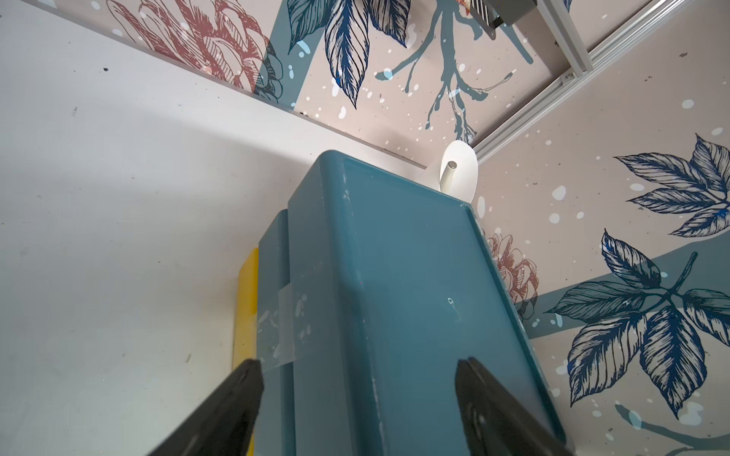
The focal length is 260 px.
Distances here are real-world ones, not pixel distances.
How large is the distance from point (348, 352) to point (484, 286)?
0.152 metres

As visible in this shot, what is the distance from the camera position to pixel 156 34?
1.369 feet

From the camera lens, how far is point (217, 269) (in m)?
0.314

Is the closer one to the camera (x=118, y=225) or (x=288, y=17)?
(x=118, y=225)

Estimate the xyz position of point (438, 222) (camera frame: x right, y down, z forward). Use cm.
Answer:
(6.9, 0.0, 22.6)

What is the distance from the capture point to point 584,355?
0.584 meters

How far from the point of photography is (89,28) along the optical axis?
383 mm

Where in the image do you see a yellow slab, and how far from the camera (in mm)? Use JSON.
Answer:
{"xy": [246, 308], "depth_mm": 258}

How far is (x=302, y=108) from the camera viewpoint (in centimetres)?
57.8

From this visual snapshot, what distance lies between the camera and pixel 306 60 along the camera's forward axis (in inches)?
19.79

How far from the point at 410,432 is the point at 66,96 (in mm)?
480

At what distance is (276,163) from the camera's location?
45.3cm

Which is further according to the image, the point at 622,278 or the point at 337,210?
the point at 622,278

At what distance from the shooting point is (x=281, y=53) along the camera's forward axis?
0.481 meters

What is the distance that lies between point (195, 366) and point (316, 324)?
0.653ft

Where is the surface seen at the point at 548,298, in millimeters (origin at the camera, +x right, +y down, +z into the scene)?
(478, 181, 651)

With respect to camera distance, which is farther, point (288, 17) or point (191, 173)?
point (288, 17)

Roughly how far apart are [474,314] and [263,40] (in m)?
0.525
